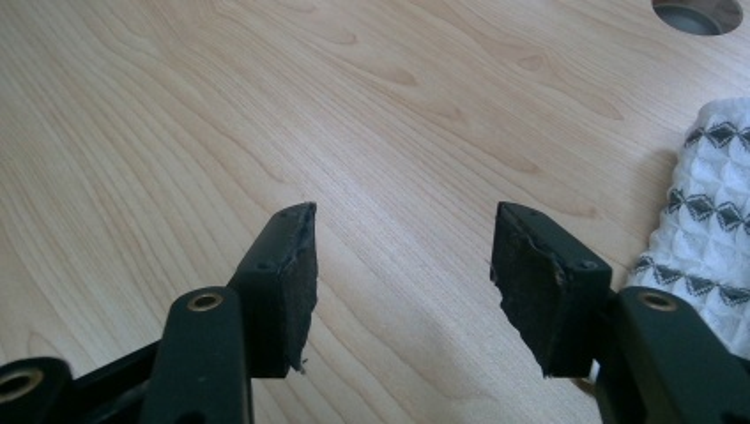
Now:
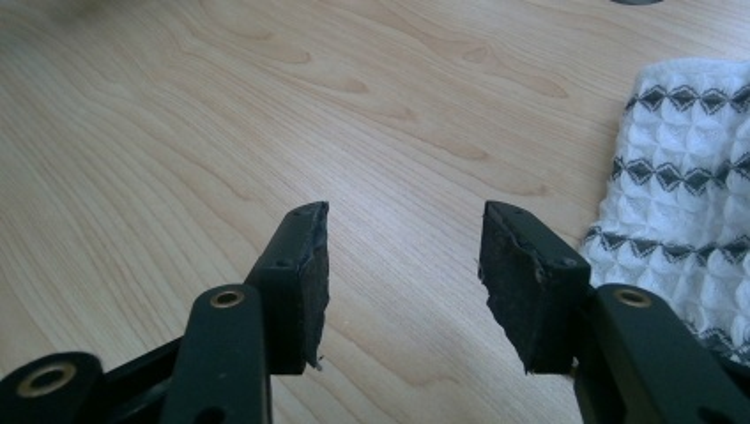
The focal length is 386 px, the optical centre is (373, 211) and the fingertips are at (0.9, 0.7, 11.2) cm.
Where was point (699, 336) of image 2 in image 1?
out of view
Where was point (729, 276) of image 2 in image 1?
out of view
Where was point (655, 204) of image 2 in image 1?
[712, 242]
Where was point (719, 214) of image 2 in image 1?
out of view
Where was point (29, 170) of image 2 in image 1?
[37, 118]
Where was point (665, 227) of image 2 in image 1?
[721, 267]
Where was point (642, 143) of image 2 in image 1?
[705, 179]
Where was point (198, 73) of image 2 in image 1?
[234, 38]
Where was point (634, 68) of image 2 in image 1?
[691, 98]
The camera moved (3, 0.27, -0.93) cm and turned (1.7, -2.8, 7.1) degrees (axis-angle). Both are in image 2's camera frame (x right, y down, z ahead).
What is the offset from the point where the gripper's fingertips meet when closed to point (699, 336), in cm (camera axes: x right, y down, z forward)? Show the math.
In image 1: out of view, so can't triangulate
Estimated depth ≈ 11.9 cm
Right of the camera ≈ 10.2 cm
Down from the camera ≈ 3.9 cm
Offset = (right, down, depth) - fingertips = (10.2, 3.9, 11.9) - (0.9, 0.7, 11.2) = (9.3, 3.2, 0.7) cm
Between the fingers? no
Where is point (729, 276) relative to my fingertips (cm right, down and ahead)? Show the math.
In image 1: out of view, so can't triangulate
Estimated depth ≈ 12.3 cm
Right of the camera ≈ 11.5 cm
Down from the camera ≈ 2.1 cm
Offset = (right, down, depth) - fingertips = (11.5, 2.1, 12.3) - (0.9, 0.7, 11.2) = (10.6, 1.4, 1.1) cm
Between the fingers? no
